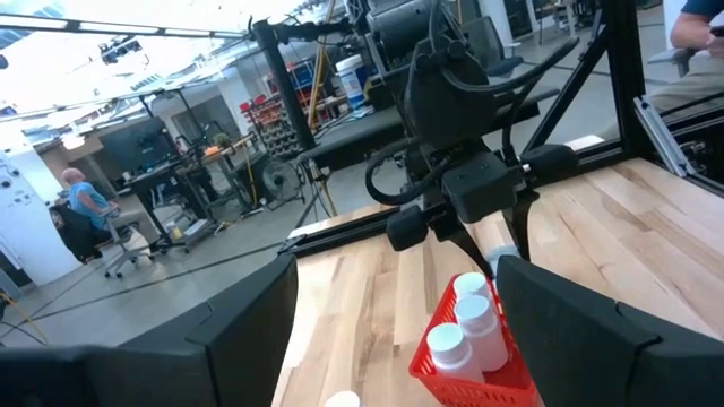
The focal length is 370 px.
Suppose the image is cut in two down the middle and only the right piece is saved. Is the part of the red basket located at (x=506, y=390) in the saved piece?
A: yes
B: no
A
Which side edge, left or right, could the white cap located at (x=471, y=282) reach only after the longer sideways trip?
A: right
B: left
B
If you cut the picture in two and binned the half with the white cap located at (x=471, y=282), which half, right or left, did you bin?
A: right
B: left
A
